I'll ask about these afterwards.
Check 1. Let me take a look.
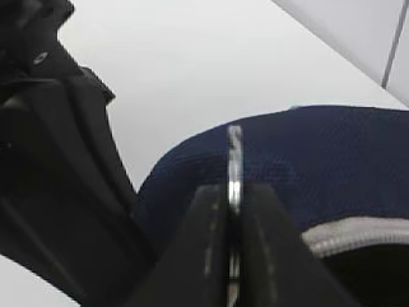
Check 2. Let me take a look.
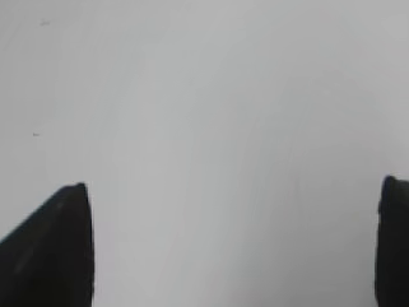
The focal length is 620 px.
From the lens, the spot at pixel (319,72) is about 402 millimetres away.
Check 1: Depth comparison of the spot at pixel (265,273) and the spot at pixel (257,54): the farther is the spot at pixel (257,54).
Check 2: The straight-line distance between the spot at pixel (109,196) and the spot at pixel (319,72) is 155 millimetres.
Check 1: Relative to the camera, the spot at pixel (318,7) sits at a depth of 630 millimetres.
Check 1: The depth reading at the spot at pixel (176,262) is 90 millimetres.
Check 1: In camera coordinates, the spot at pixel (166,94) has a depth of 578 millimetres.
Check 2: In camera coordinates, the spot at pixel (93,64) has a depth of 433 millimetres.
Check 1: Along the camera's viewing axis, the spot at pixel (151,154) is 524 millimetres out.
